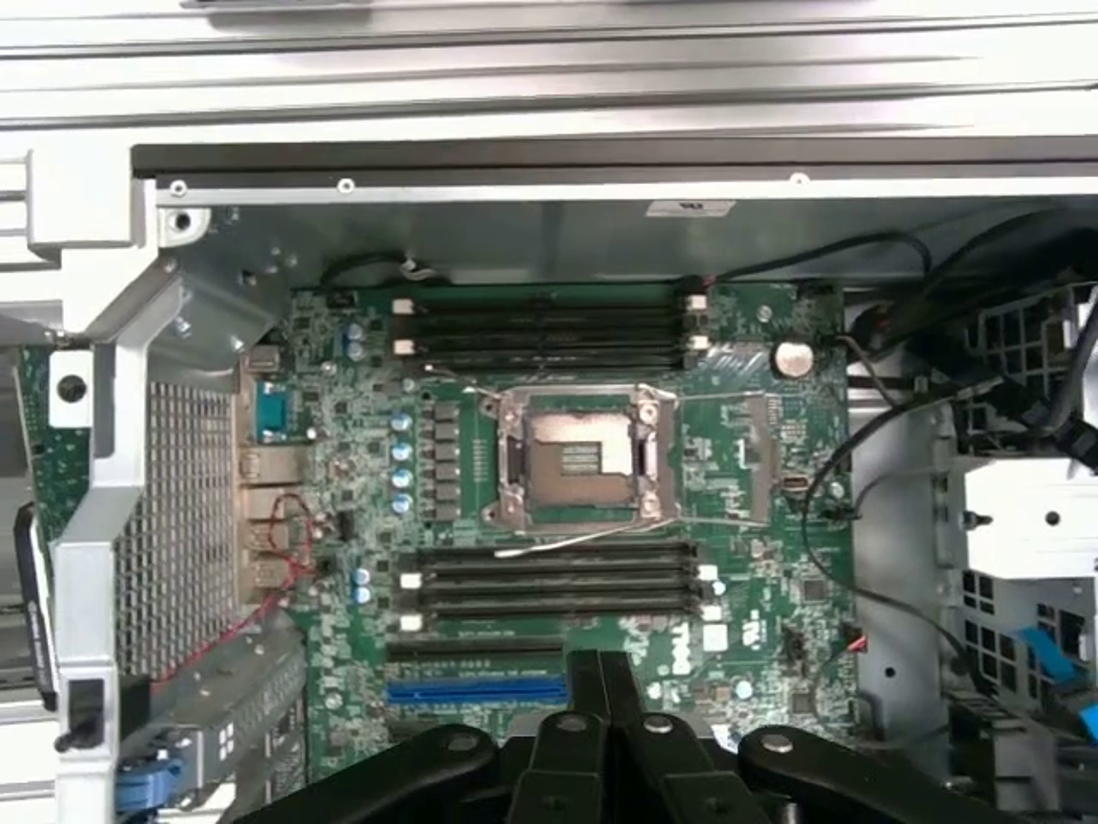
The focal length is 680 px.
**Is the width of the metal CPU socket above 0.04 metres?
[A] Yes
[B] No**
A

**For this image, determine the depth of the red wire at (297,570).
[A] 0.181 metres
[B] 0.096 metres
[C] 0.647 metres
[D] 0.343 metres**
D

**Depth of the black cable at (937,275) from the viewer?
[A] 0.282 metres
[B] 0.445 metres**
A

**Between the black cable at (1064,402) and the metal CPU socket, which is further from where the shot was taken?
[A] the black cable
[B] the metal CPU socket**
B

